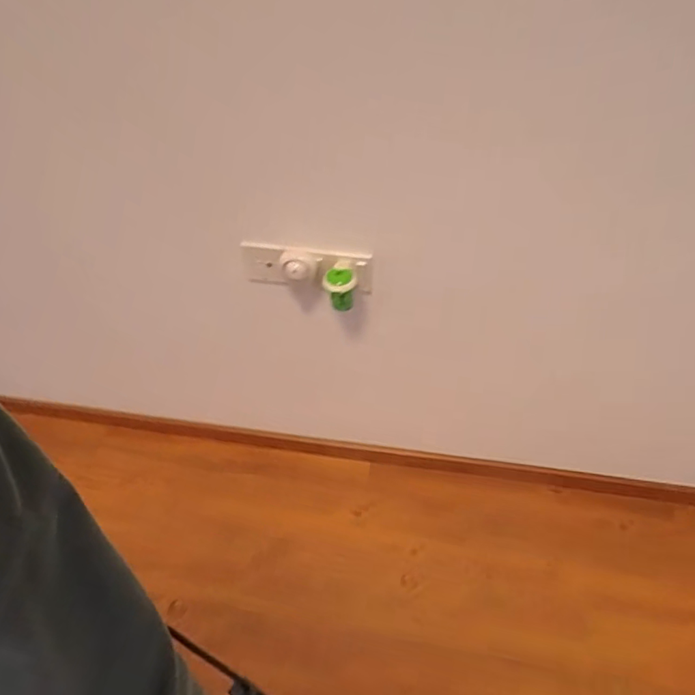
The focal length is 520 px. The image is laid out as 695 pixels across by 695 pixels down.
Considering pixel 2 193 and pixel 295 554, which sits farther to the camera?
pixel 295 554

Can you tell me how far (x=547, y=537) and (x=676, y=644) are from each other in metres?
0.318

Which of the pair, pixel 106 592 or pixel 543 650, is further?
pixel 543 650

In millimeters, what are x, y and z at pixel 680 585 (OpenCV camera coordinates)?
(763, 546, 1203)

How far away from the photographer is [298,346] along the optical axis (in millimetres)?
1197

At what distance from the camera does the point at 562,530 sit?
4.240ft

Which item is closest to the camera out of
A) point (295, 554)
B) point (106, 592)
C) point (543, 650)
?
point (106, 592)

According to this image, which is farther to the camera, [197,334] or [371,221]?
[197,334]

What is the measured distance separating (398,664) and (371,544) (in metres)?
0.259

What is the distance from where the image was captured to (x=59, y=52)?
68.5 cm

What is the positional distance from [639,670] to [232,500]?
99.4 centimetres

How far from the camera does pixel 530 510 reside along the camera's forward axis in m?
1.323

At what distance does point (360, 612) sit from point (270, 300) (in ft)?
2.420

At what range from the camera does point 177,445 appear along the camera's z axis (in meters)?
1.503

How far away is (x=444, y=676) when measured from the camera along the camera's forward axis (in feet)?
3.626

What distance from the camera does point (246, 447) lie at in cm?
147.9

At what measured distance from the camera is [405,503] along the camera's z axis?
1.338 meters

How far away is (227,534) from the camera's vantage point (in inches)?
52.17

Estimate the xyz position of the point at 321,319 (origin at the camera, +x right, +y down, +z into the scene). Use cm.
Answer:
(-5.4, -6.0, 111.5)

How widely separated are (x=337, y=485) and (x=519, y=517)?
0.465m

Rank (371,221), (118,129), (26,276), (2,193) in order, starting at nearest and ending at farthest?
(371,221) → (118,129) → (2,193) → (26,276)

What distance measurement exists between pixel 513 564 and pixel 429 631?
257 mm

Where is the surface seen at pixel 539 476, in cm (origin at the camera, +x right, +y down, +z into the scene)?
(49.9, 33.4, 136.0)
